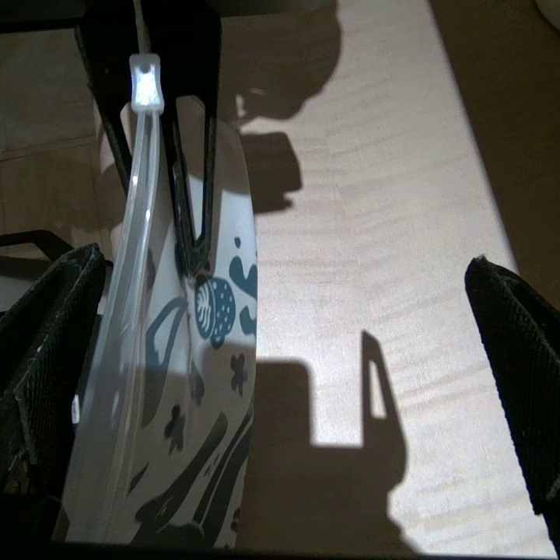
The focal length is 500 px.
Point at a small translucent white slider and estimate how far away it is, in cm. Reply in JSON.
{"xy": [144, 63], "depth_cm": 11.1}
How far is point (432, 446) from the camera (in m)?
0.246
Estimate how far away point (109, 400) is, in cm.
10.4
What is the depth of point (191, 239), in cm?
14.7
